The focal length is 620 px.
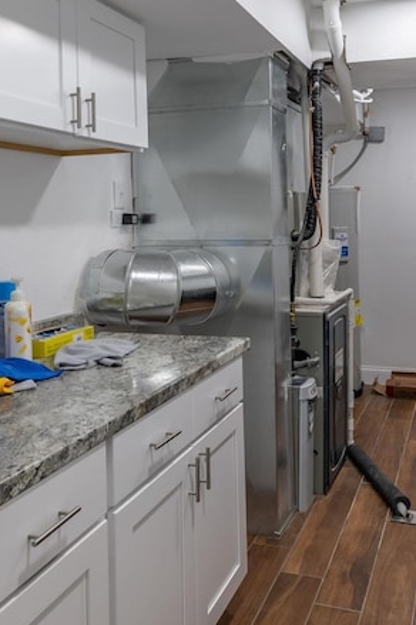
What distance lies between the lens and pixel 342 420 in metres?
3.45

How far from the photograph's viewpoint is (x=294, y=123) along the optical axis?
2909 millimetres

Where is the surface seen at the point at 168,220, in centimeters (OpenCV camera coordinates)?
(-17, -42, 275)

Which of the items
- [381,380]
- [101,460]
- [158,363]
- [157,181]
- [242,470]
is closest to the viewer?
[101,460]

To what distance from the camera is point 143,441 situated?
1.55 m

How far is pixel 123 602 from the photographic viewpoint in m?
1.51

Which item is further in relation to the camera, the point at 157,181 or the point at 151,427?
the point at 157,181

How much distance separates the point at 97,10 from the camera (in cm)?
184

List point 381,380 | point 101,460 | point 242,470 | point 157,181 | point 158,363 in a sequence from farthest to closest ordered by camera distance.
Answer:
point 381,380, point 157,181, point 242,470, point 158,363, point 101,460

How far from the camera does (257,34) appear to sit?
2.23m

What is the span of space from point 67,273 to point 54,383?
70 centimetres

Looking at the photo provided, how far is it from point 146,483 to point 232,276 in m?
1.23

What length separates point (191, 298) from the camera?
7.81 ft

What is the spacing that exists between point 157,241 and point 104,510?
60.3 inches

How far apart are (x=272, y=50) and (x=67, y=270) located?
123 cm

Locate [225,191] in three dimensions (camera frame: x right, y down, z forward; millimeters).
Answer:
(81, -533, 2640)

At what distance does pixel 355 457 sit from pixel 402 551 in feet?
2.71

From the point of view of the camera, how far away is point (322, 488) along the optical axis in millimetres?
3138

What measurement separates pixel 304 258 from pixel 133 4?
1604 mm

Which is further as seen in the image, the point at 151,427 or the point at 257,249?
the point at 257,249

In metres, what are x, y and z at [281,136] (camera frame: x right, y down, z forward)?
(0.33, -0.79, 2.63)

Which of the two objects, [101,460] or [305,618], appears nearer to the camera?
[101,460]

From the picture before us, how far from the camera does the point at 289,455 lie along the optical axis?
2878mm
